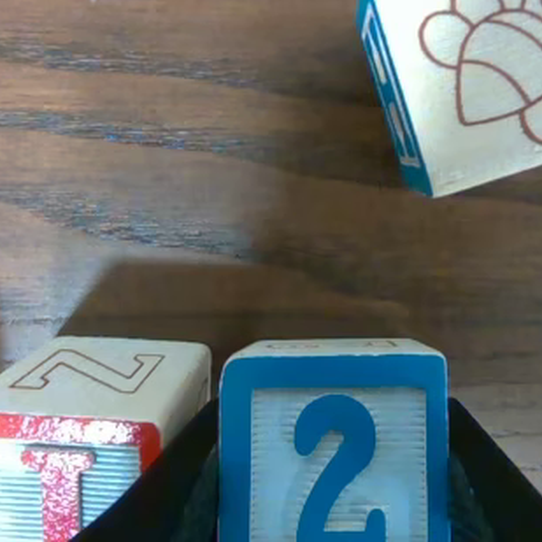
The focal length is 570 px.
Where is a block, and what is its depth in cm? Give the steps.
Location: (334, 411)
Opposite edges: (220, 440), (446, 440)
Apparent size = 446 - 220 = 226 px
Physical size: about 3.0 cm
Depth = focal length * physical size / apparent size = 570 * 3.0 / 226 = 7.6 cm
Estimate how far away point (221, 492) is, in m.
0.074
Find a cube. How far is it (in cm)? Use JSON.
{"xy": [57, 434], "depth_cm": 7.5}
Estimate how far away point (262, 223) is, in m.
0.102
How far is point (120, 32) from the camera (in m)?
0.097
